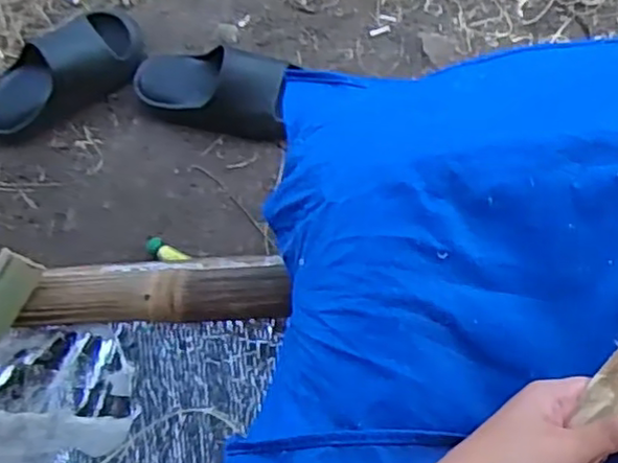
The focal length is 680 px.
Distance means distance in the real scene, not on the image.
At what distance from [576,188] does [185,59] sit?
88.5 centimetres

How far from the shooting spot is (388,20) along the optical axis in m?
1.156

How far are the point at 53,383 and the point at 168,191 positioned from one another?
60.9cm

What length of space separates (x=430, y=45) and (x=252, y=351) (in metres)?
0.738

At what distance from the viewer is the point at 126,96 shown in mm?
1249

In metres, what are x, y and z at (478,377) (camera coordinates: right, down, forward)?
(0.101, 0.087, 0.387)

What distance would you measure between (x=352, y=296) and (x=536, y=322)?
0.112m

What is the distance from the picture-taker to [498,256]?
1.304 feet

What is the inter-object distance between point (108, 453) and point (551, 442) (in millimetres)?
377

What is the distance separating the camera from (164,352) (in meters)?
0.560

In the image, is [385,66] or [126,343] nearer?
[126,343]

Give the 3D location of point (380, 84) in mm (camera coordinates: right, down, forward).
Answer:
(61, -116, 558)

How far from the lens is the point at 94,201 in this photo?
1.195 metres

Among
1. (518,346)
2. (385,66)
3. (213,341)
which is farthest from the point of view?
(385,66)

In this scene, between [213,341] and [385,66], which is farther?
[385,66]

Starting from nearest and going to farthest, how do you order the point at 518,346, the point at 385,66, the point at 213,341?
the point at 518,346
the point at 213,341
the point at 385,66

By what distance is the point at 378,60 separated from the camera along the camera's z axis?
1.131 meters

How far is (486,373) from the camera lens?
386mm

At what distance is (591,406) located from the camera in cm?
35.3

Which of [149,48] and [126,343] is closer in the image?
[126,343]

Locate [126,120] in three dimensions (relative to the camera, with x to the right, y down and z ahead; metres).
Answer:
(-0.285, -0.174, 1.232)

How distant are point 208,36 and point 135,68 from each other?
0.126 m

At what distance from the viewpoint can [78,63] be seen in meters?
1.200
